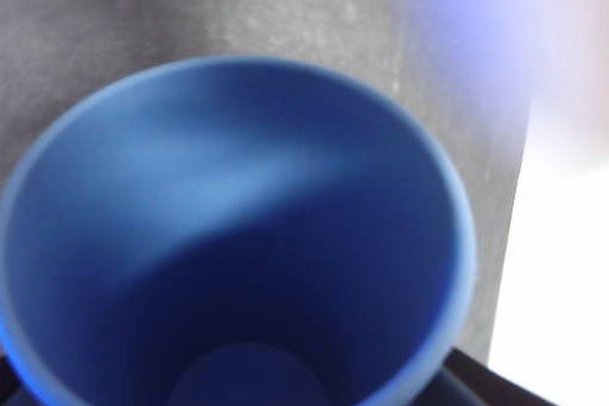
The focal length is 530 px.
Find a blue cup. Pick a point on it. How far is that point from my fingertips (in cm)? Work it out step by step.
Where the fingertips would meet: pixel (238, 321), depth ≈ 13.4 cm
Blue cup: pixel (230, 258), depth ≈ 13.8 cm
Forward = object depth − fingertip depth = 13.8 − 13.4 = 0.4 cm
Right of the fingertips ≈ -0.2 cm
Down from the fingertips ≈ -1.5 cm
Distance = √(forward² + right² + down²) = √(0.4² + (-0.2)² + (-1.5)²) = 1.6 cm
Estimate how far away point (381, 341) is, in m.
0.111
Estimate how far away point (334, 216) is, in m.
0.117
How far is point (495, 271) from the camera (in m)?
0.726
